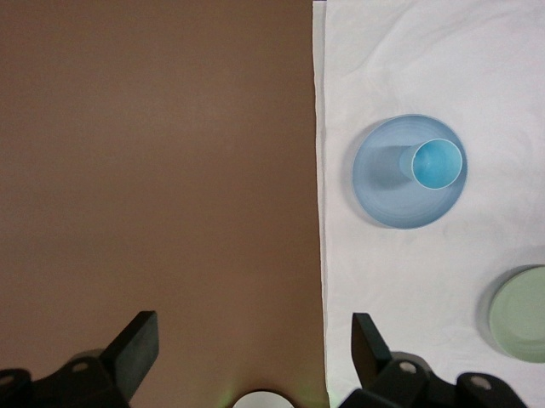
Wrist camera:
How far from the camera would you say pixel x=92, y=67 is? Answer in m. The camera is 0.571 metres from pixel x=92, y=67.
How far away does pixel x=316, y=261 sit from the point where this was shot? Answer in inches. 24.6 inches.
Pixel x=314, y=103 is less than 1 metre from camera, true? Yes
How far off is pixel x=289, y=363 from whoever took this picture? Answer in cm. That's 66.9 centimetres.
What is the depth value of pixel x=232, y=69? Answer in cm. It's 56.4 centimetres away.
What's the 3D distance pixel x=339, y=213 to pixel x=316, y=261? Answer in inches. 4.0 inches
